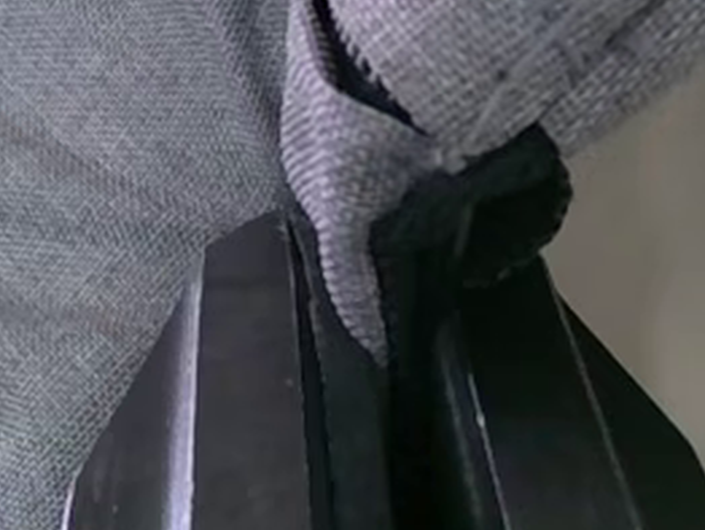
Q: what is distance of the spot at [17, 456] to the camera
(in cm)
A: Roughly 10.6 centimetres
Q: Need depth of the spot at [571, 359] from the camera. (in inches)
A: Roughly 2.7 inches
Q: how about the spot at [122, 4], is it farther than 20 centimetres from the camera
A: No
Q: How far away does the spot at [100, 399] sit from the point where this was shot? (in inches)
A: Roughly 4.0 inches
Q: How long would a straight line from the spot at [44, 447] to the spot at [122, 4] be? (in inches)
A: Roughly 1.8 inches
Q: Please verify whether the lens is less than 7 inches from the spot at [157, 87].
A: Yes
